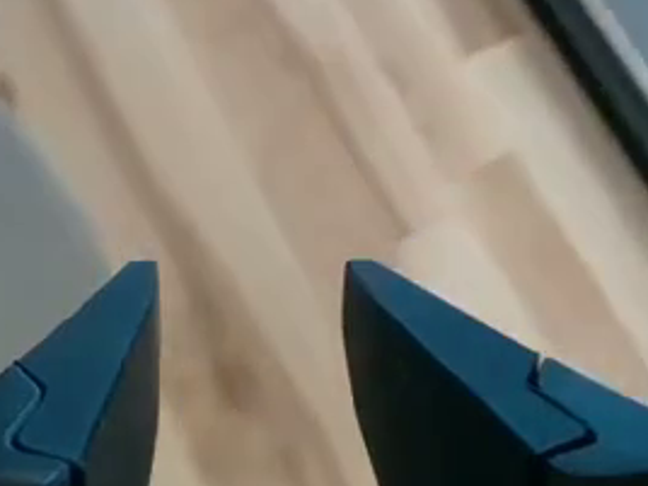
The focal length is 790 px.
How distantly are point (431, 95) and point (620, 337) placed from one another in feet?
0.500

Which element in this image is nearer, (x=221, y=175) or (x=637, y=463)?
(x=637, y=463)

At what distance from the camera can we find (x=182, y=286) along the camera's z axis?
372 millimetres

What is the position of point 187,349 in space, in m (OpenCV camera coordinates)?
(-0.064, 0.049, 0.368)

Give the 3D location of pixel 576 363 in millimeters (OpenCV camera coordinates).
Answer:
(121, 58, 418)

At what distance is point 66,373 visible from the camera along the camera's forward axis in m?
0.071

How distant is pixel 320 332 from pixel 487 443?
31.4 cm

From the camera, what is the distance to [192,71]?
39.1 centimetres

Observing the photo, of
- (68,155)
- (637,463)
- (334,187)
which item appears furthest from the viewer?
(334,187)

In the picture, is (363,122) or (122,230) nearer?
(122,230)

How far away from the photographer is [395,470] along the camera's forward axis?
3.71 inches

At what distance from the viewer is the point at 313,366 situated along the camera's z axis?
383 mm

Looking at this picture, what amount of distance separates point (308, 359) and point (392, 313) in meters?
0.295

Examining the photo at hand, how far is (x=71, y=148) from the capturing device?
368 mm

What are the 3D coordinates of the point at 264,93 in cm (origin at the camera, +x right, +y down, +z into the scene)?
(-3.1, -7.6, 39.9)

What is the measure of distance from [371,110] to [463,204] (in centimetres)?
6.6

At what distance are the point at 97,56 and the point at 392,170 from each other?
160mm

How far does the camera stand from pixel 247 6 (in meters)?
0.406

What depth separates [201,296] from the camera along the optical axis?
1.226 feet

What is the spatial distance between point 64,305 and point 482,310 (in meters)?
0.203

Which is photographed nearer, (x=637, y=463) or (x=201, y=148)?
(x=637, y=463)

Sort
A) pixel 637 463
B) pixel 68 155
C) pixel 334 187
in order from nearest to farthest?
1. pixel 637 463
2. pixel 68 155
3. pixel 334 187

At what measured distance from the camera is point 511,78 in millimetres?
437
